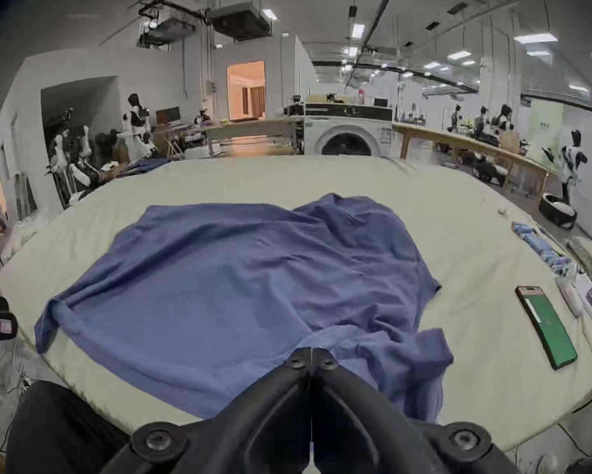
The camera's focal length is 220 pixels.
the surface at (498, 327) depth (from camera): 19.2 cm.
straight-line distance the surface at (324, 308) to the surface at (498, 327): 24.3 cm.
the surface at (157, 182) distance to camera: 78.4 cm.
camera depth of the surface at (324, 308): 24.5 cm.
